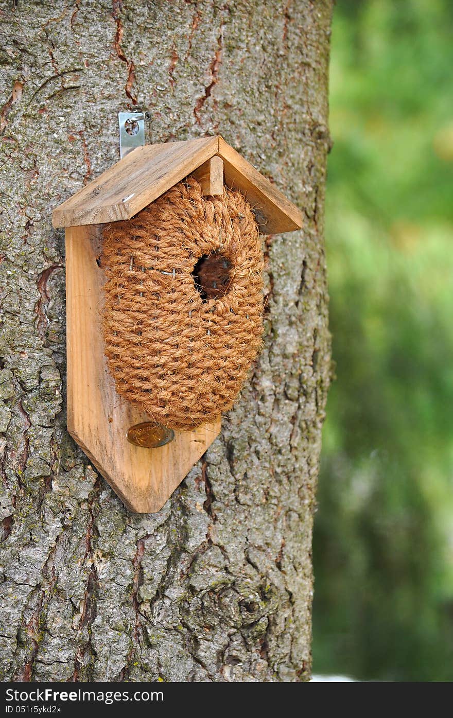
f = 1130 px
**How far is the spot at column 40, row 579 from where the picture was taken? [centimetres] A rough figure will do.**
84 centimetres

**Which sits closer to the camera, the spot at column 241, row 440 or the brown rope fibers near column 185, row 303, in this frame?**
the brown rope fibers near column 185, row 303

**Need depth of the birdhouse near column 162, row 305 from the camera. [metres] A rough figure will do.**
0.78 metres

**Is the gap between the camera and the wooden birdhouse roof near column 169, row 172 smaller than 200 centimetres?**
yes

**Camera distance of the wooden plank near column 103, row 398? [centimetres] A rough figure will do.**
83 centimetres

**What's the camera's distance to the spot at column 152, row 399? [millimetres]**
799 millimetres

